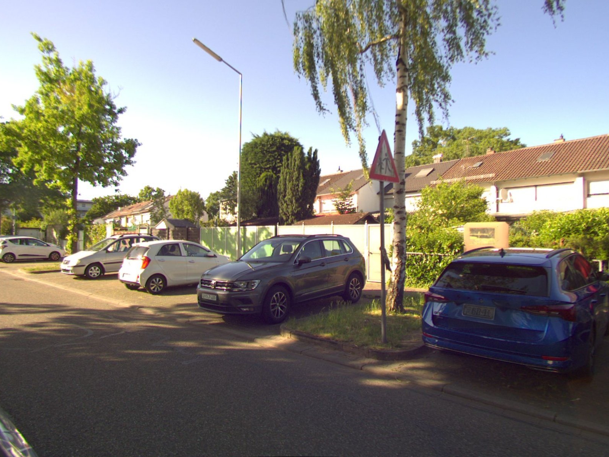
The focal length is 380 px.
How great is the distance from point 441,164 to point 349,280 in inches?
1134

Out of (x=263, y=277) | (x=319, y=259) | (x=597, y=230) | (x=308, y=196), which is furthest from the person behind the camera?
(x=308, y=196)

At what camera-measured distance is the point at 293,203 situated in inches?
618

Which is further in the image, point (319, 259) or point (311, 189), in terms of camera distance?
point (311, 189)

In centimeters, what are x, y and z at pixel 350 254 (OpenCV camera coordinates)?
(109, 61, 904)

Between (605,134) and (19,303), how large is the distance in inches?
1281

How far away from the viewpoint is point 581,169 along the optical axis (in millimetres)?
22556

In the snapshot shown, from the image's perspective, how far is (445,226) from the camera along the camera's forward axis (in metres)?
11.1

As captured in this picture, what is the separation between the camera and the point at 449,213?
12805 mm

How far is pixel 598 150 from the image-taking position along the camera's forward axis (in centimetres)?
2407

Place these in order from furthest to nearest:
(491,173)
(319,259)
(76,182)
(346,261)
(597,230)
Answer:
1. (491,173)
2. (76,182)
3. (597,230)
4. (346,261)
5. (319,259)

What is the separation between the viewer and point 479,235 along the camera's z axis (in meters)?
10.2

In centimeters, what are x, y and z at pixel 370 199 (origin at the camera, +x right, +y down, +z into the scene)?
(583, -253, 3388)

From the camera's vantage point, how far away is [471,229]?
11.7 m

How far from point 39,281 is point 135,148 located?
313 inches

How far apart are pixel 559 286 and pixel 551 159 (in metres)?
26.5

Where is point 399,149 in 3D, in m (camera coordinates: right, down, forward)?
(1.70, -1.38, 6.87)

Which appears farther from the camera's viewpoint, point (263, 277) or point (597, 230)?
point (597, 230)

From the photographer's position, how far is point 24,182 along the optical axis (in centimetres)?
2998

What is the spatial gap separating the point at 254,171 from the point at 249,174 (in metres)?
0.37

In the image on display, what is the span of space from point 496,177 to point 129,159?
76.7 feet

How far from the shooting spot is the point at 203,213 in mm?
27521

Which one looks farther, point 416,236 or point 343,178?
point 343,178
